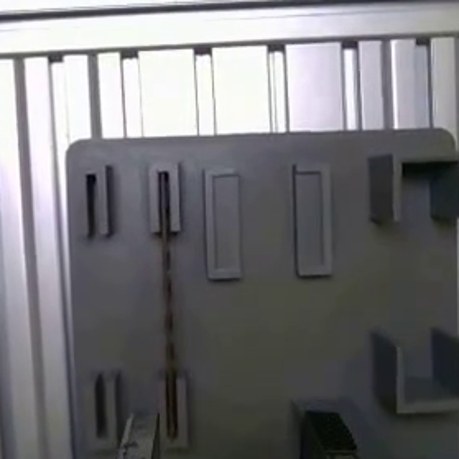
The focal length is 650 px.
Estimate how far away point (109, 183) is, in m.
0.332
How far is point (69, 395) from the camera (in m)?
0.355
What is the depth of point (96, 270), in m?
0.344
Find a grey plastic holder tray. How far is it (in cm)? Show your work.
Pixel: (313, 241)
Opposite edges: (72, 336), (456, 327)
Apparent size = √((456 − 72)² + (336 − 327)²) = 384 px
Physical size ≈ 20.5 cm
Distance from the camera = focal length × physical size / apparent size = 650 × 20.5 / 384 = 34.7 cm
